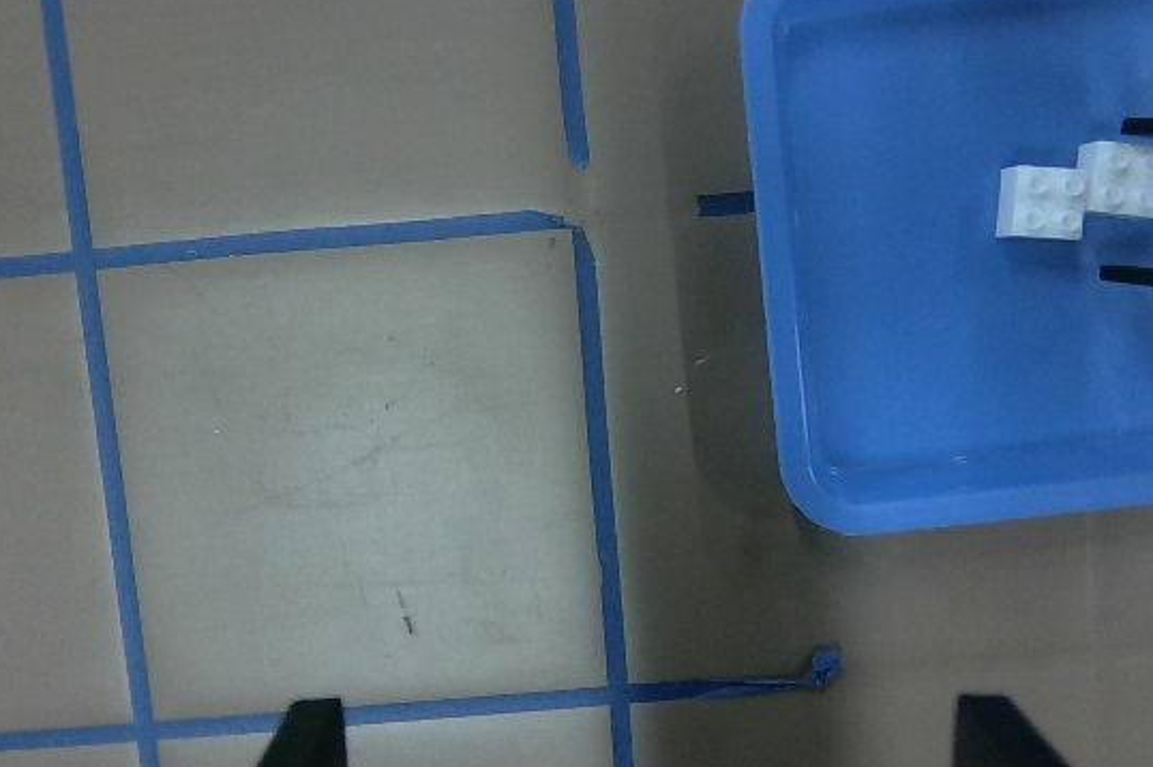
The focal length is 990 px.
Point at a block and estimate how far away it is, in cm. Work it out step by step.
Position in the image: (1040, 198)
Endpoints: (1000, 200), (1086, 204)
Size in pixels = sqrt((1086 - 1000)**2 + (204 - 200)**2) = 86 px
Real size ~ 3.7 cm
Distance from the camera = focal length * real size / size in pixels = 990 * 3.7 / 86 = 42.6 cm
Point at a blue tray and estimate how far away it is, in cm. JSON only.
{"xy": [965, 378], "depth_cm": 48.3}
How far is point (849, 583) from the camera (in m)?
0.493
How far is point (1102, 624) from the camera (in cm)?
49.4
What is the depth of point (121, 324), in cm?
48.3
